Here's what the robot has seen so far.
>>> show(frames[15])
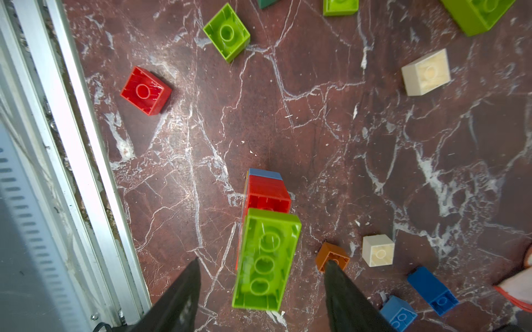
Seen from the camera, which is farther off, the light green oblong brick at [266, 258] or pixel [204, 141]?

pixel [204, 141]

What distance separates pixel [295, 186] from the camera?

24.3 cm

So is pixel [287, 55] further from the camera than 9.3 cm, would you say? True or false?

true

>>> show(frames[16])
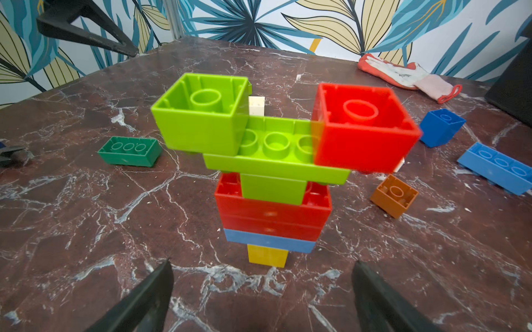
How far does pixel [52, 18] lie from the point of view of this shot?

18.4 cm

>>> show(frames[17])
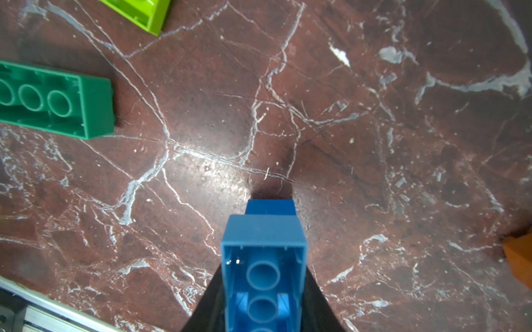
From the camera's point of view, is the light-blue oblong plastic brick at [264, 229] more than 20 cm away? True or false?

false

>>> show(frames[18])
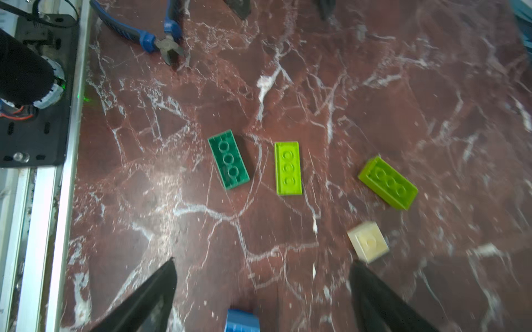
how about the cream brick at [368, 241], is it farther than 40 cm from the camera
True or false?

false

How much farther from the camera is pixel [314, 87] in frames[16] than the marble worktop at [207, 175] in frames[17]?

27.8 cm

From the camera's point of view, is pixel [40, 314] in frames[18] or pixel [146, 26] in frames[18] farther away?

pixel [146, 26] in frames[18]

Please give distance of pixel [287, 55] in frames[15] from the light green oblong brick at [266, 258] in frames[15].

18.7 cm

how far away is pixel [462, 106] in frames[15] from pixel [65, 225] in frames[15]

50.9 cm

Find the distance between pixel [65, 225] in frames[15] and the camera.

23.3 cm

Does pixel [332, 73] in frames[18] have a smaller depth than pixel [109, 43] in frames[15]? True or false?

false

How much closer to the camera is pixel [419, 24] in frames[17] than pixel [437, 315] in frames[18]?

14.2 cm

